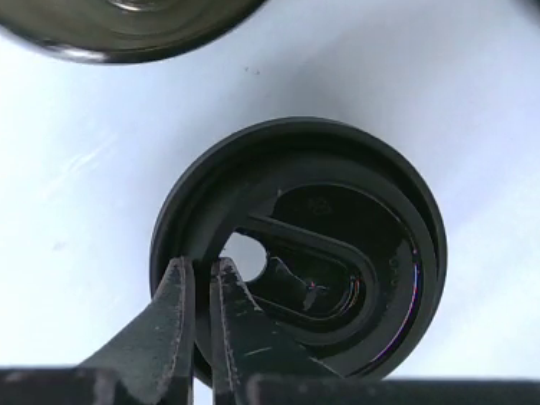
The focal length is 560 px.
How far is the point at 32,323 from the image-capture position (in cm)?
21.8

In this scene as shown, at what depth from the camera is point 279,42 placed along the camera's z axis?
0.213 m

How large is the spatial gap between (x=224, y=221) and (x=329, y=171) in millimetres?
32

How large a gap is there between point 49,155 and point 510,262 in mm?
194

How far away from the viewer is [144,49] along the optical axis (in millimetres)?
115

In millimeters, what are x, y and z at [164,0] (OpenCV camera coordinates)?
(-38, -72, 197)

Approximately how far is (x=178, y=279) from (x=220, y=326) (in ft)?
0.092

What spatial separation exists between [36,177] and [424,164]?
0.153m

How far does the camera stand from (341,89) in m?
0.220

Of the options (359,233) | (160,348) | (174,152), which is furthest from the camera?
(174,152)

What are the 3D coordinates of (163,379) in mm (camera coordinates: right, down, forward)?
(-14, 23, 71)

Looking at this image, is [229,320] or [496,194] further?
[496,194]

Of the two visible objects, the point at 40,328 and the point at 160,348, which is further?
the point at 40,328

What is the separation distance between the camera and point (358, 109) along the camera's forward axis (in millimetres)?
223

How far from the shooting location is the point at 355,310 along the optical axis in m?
0.169

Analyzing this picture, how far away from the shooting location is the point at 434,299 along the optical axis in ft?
0.572

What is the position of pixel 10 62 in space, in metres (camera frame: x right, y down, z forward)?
(-0.095, -0.052, 0.197)

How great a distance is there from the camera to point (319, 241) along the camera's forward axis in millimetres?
160

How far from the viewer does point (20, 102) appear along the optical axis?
20.1cm

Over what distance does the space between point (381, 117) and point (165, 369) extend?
0.170 meters

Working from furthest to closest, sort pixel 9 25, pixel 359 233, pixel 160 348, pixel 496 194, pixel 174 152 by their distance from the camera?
pixel 496 194 > pixel 174 152 > pixel 359 233 > pixel 9 25 > pixel 160 348

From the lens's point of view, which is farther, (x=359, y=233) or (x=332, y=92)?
(x=332, y=92)

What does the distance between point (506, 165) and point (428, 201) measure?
8.5 cm
